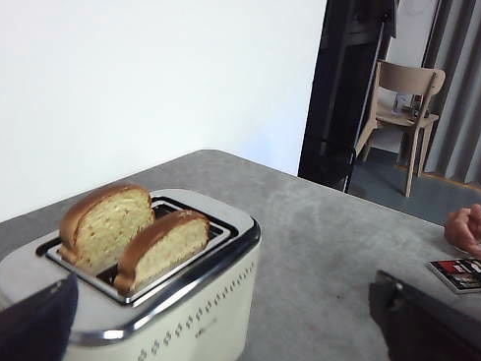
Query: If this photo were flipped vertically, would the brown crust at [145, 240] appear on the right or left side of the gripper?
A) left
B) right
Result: A
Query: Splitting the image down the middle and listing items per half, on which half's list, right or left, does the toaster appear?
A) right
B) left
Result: B
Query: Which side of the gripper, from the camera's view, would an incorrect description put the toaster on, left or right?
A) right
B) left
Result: A
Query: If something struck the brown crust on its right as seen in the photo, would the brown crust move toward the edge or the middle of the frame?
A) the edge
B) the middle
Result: A
